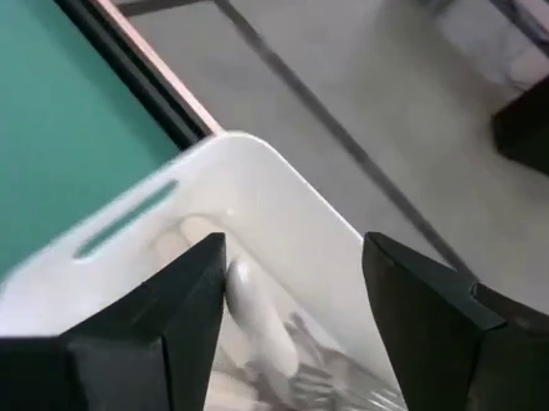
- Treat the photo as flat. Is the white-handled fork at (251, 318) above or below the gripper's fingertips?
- below
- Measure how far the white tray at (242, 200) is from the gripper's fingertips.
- 11.9 cm
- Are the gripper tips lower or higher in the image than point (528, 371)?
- higher
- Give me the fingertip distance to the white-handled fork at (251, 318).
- 2.3 cm
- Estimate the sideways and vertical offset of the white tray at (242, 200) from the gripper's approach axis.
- left by 2.4 cm, then down by 3.2 cm
